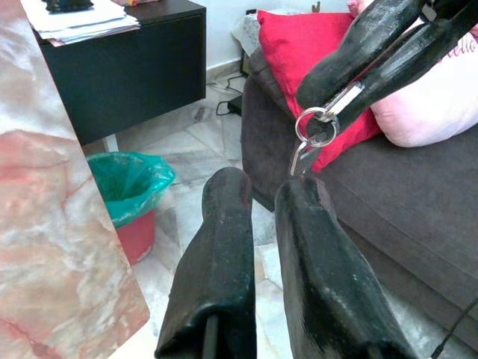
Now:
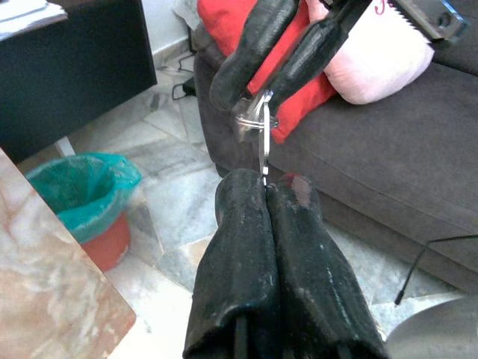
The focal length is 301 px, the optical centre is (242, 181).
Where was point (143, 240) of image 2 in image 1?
[165, 243]
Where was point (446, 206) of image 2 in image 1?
out of view
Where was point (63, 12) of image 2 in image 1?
[137, 23]
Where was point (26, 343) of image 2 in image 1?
[53, 316]
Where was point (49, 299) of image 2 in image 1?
[80, 279]
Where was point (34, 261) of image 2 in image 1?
[77, 240]
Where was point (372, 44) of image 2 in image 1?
[425, 90]
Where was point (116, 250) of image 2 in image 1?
[139, 248]
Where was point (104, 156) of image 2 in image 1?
[145, 157]
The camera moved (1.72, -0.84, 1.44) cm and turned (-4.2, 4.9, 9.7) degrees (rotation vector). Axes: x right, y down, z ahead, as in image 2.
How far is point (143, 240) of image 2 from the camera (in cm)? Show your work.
Match in image 1: (165, 243)
Lens distortion: small
Corrected for the turn = (165, 243) rotated by (4.2, -4.9, -9.7) degrees = (148, 236)
Parallax in x = 148 − 143 = 5 px, too small to triangulate
Estimated depth ≈ 95.6 cm
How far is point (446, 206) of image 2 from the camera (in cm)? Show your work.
Match in image 1: out of view, so can't triangulate
Estimated depth ≈ 62.7 cm
